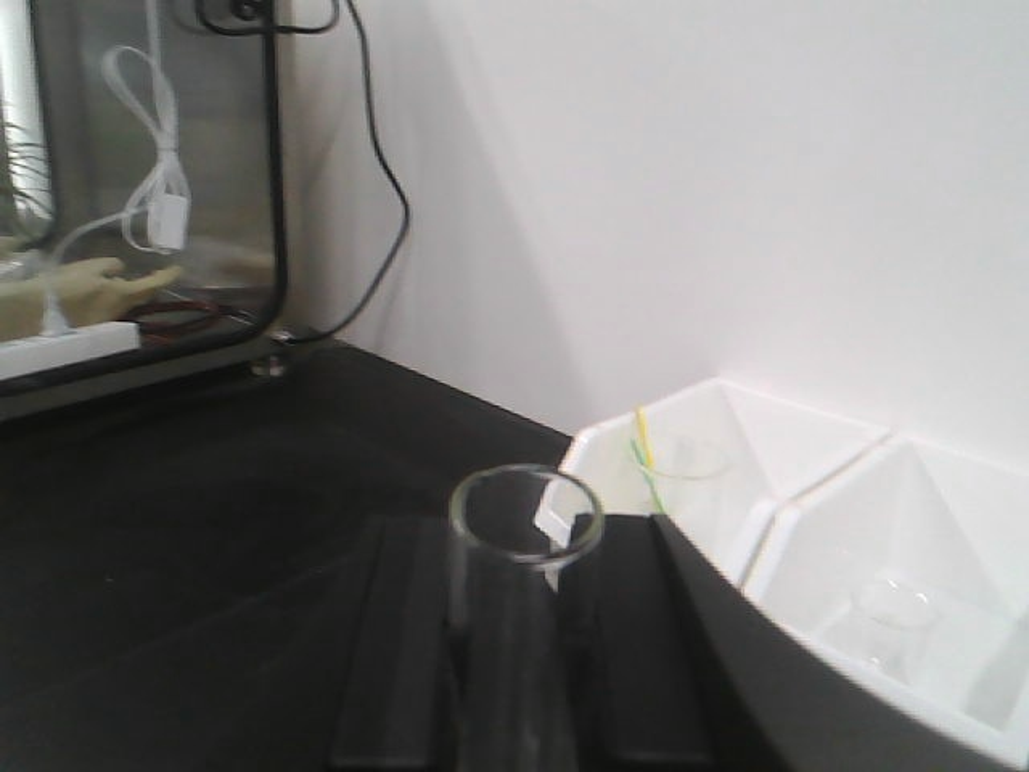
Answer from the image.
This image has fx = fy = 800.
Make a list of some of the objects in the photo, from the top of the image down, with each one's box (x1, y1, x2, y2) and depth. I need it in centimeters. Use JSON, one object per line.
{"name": "white cable", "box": [43, 0, 191, 335], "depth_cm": 85.6}
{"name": "black metal frame", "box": [0, 0, 289, 420], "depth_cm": 94.0}
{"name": "white power strip", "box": [0, 322, 140, 380], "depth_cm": 82.7}
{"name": "white plastic bin", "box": [561, 380, 886, 582], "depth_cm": 69.0}
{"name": "clear plastic cup", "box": [633, 436, 732, 555], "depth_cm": 65.6}
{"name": "white plastic bin", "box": [744, 437, 1029, 769], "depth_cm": 59.9}

